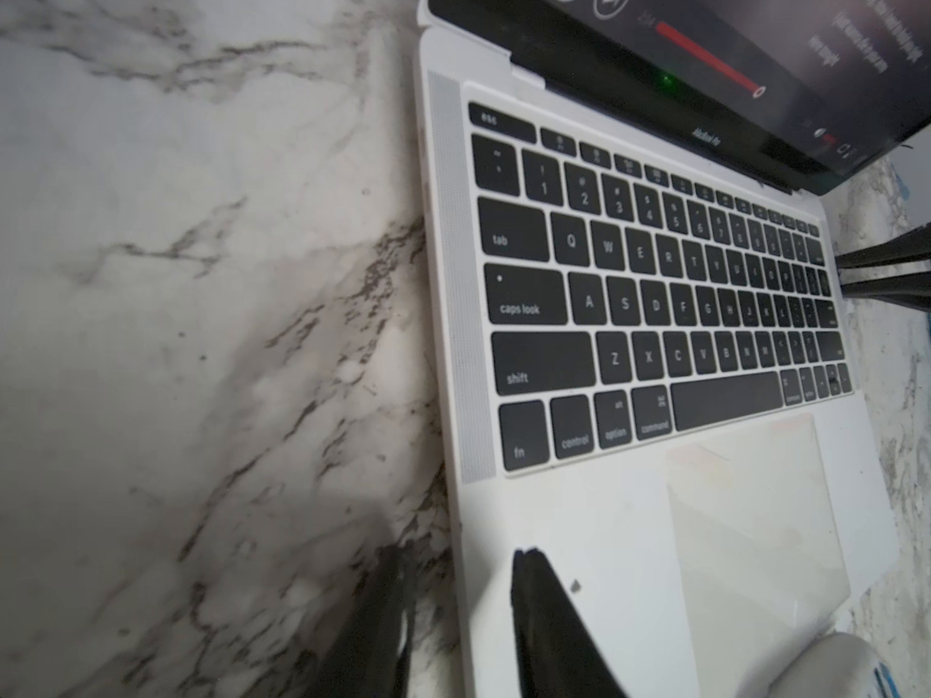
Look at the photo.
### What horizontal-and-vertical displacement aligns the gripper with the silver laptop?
72 mm right, 90 mm up

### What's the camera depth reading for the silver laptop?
~158 mm

